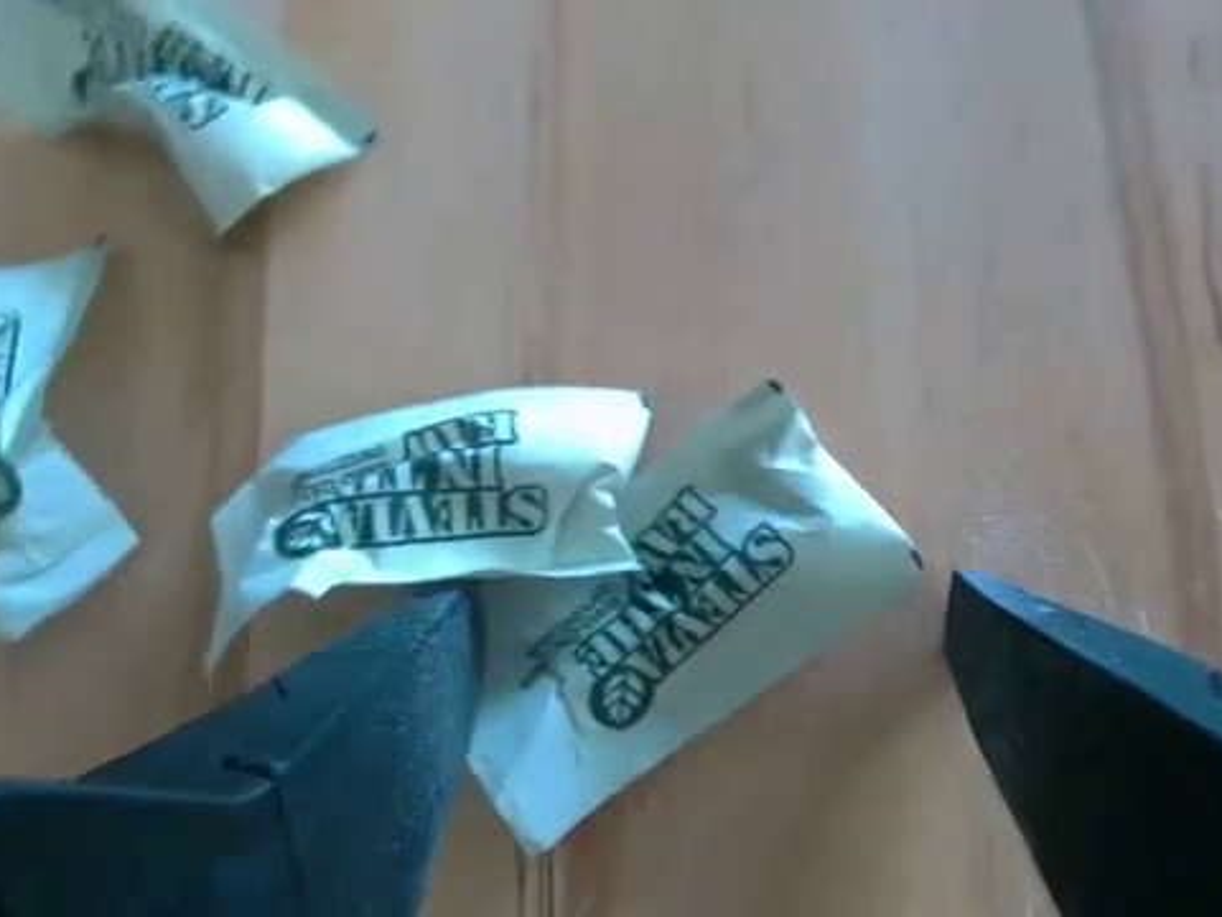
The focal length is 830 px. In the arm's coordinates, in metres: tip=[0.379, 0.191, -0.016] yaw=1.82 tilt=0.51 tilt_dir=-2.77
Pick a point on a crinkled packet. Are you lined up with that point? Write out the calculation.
Crinkled packet: at (169, 67)
Where the gripper would land: (728, 602)
Offset right in the image ≈ -0.075 m
Offset up in the image ≈ 0.071 m
Image right, in the arm's axes = (cos(yaw), sin(yaw)) = (cos(1.82), sin(1.82)) = (-0.247, 0.969)
Image up, in the arm's axes = (-sin(yaw), cos(yaw)) = (-0.969, -0.247)
Move = offset right × image right + offset up × image up = -0.075 × (-0.247, 0.969) + 0.071 × (-0.969, -0.247) = (-0.050, -0.090) m
New position = tip + move = (0.379, 0.191) + (-0.050, -0.090) = (0.329, 0.101) m
Length of the move = √((-0.050)² + (-0.090)²) = 0.103 m
Lined up (within 0.02 m)? 0.103 ≥ 0.02, so no
